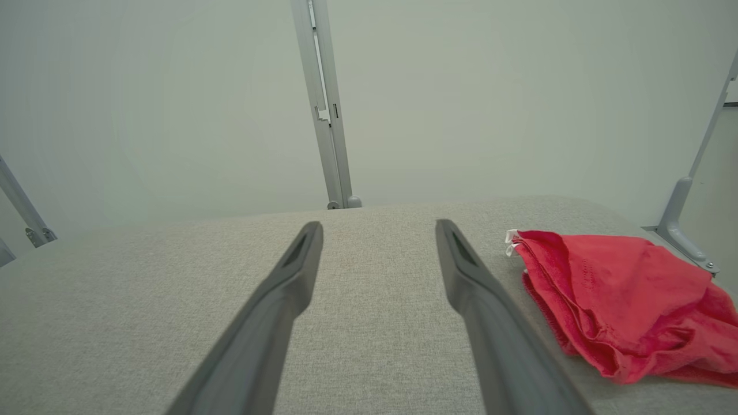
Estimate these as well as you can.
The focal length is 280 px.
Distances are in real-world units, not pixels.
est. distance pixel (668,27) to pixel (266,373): 0.982 m.
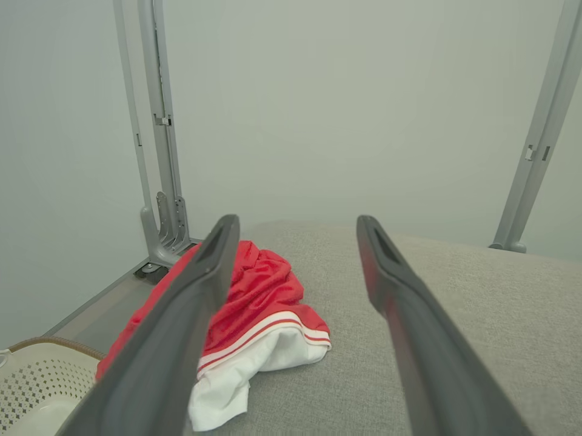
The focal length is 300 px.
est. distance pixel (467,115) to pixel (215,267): 0.791 m.
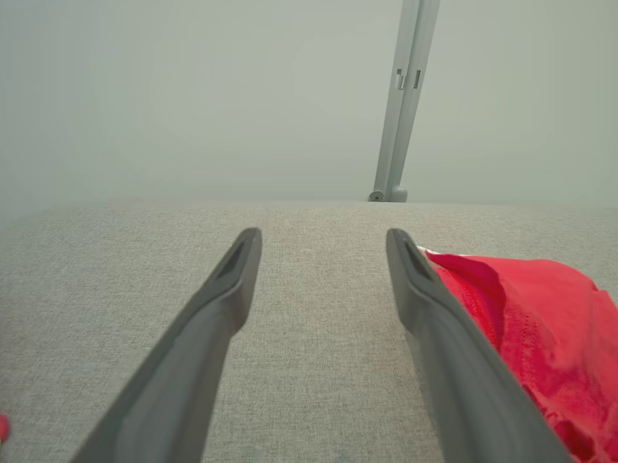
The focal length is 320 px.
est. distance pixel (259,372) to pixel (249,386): 0.011 m.
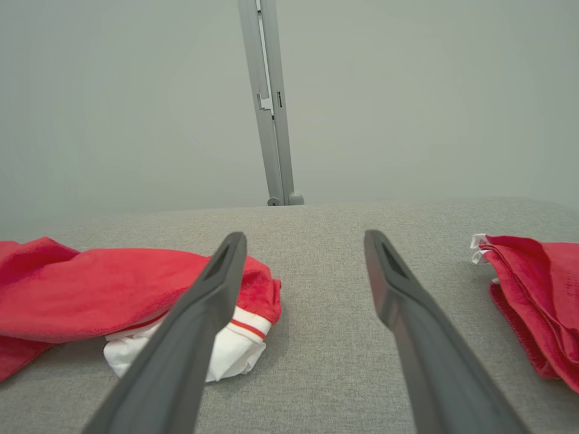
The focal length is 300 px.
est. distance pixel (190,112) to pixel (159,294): 0.588 m.
